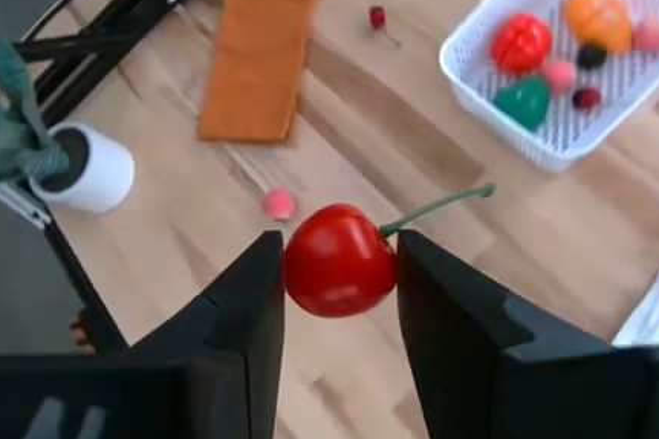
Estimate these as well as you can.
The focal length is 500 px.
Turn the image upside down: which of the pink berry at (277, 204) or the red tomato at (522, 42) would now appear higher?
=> The pink berry.
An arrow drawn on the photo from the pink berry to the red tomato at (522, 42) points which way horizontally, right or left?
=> Right.
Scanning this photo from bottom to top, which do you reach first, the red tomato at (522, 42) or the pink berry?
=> The pink berry.
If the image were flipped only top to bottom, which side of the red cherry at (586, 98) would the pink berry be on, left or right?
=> Left.
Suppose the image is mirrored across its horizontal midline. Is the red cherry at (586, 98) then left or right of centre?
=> Right.
